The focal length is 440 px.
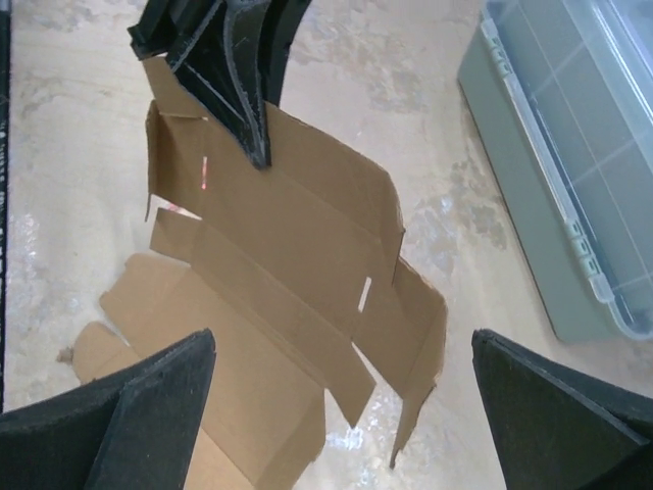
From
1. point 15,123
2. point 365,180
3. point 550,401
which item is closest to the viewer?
point 550,401

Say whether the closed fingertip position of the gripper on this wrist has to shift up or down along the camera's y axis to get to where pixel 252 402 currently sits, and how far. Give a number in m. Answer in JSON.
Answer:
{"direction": "down", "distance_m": 0.103}

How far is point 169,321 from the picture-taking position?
41.6cm

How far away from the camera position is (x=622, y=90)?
1.236 feet

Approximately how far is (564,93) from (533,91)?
43mm

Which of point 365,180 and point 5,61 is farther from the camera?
point 5,61

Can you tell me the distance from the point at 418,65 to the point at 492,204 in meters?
0.230

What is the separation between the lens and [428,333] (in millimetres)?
242

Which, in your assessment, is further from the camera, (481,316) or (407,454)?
(481,316)

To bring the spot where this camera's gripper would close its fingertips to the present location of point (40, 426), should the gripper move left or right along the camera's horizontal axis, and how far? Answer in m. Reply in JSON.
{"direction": "left", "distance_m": 0.049}

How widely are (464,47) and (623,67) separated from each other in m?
0.316

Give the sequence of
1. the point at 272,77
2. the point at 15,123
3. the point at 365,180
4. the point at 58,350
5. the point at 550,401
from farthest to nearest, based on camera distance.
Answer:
1. the point at 15,123
2. the point at 58,350
3. the point at 272,77
4. the point at 365,180
5. the point at 550,401

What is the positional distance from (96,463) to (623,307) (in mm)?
440

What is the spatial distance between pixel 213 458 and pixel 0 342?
0.693 feet

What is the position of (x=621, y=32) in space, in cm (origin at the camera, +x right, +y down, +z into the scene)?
(27.8, -20.0, 40.0)

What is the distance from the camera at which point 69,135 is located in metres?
0.484

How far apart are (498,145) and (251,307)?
36.7 cm

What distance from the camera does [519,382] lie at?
0.345 ft

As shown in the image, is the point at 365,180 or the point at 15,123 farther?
the point at 15,123

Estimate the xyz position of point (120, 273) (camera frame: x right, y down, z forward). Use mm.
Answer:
(-198, 27, 436)

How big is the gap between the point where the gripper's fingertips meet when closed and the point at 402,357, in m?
0.136

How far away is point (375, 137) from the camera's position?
0.559 meters

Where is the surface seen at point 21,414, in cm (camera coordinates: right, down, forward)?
(-5.3, 2.9, 7.8)

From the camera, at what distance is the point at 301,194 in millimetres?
293

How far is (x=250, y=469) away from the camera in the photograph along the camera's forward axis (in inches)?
14.26

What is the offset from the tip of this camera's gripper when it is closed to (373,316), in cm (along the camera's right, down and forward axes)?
(2.5, 1.8, 13.8)

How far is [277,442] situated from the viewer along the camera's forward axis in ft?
1.183
